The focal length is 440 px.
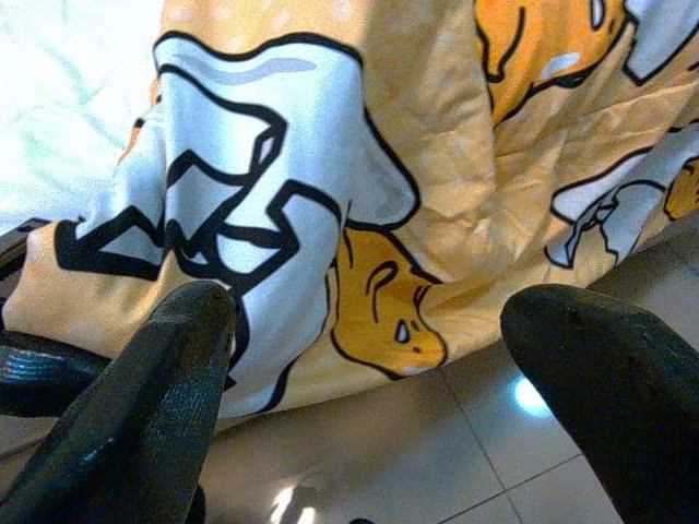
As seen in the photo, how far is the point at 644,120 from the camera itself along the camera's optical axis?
41.1 centimetres

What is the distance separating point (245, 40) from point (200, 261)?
0.105m

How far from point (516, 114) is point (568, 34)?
7.2 centimetres

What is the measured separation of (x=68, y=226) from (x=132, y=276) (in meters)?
0.026

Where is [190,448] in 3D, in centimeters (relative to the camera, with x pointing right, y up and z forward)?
(-2.6, -3.1, 7.3)

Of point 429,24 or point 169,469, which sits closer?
point 169,469

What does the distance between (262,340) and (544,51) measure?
319 mm

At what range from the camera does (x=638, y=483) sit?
69 mm

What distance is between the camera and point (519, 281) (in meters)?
0.480

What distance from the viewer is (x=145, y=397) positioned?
0.062m

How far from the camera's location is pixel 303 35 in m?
0.202

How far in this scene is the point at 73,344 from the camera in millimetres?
148

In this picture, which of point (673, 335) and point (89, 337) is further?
point (89, 337)

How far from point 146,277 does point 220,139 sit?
0.220 ft

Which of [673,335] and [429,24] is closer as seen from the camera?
[673,335]

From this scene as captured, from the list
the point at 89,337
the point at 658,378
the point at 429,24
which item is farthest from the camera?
the point at 429,24

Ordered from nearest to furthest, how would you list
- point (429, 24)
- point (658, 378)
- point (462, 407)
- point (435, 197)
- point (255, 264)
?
point (658, 378), point (255, 264), point (429, 24), point (435, 197), point (462, 407)

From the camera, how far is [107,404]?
6.1cm

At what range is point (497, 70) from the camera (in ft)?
1.126

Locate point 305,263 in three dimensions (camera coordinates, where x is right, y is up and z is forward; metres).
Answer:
(-0.019, -0.003, 0.189)

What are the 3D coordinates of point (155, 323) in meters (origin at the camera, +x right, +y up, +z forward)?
(-0.034, -0.012, 0.078)

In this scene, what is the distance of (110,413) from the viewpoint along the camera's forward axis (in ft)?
0.194

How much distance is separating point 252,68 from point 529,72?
246 mm
